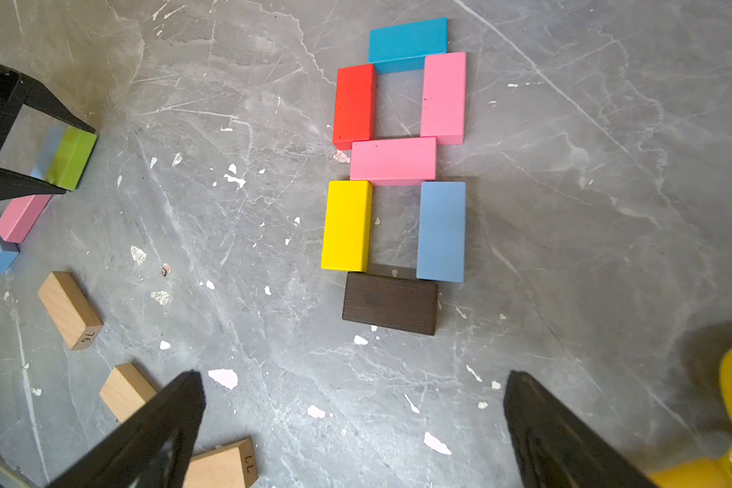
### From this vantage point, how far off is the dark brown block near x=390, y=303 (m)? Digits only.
0.200

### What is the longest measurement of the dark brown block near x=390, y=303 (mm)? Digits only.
58

